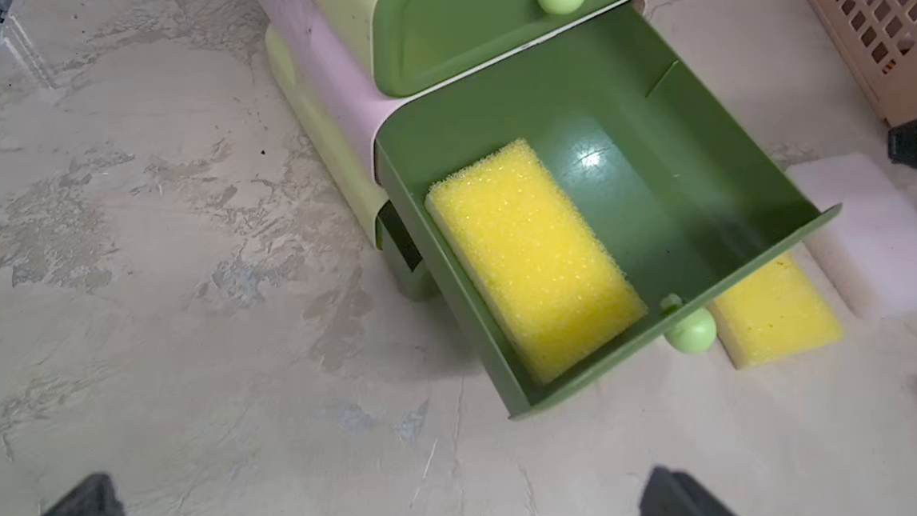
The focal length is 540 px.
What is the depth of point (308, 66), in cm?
33.5
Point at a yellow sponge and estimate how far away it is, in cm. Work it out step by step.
Location: (775, 316)
Opposite edges: (726, 348), (818, 293)
Span in the image = sqrt((818 - 726)^2 + (348 - 293)^2) = 107 px
True span ≈ 7.1 cm
Depth = focal length * true span / span in the image = 540 * 7.1 / 107 = 35.8 cm
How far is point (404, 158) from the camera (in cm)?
31.5
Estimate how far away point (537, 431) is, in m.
0.330
